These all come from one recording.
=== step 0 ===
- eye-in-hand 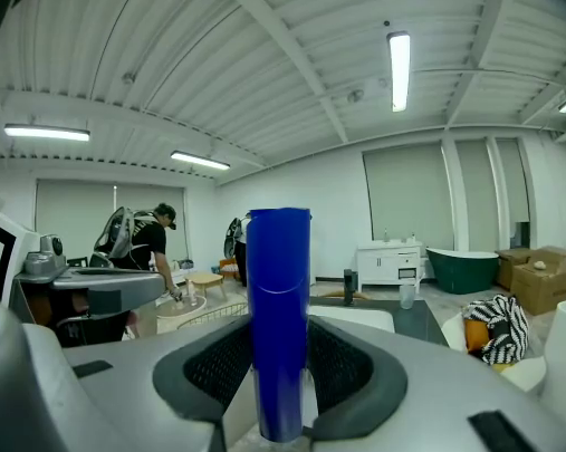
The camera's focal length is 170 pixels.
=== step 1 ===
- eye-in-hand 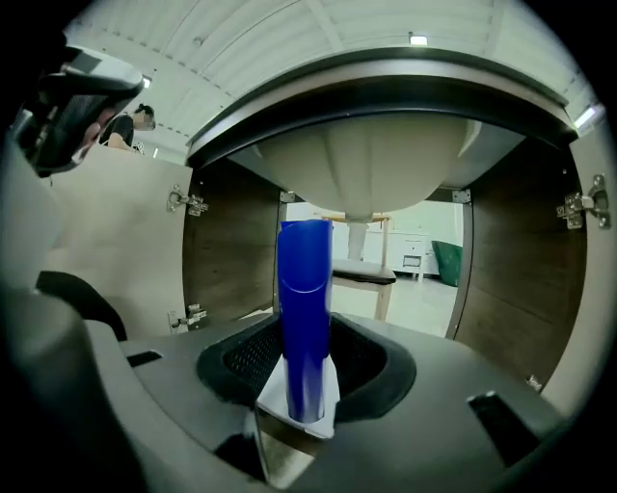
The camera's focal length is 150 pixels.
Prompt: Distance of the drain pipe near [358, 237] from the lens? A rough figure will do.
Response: Approx. 1 foot

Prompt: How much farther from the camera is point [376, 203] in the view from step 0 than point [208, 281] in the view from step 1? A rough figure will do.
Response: 8 feet

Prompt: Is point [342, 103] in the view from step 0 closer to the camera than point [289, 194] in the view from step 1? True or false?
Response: False

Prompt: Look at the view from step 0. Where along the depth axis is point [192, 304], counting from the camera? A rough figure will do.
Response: Approx. 5 feet

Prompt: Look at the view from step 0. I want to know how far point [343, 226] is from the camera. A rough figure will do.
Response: Approx. 10 feet

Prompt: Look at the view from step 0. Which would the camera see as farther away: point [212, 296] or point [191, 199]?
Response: Point [191, 199]

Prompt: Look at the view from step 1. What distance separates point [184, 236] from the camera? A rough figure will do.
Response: Approx. 1 foot

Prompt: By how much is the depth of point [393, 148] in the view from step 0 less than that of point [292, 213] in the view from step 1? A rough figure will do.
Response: 3 feet

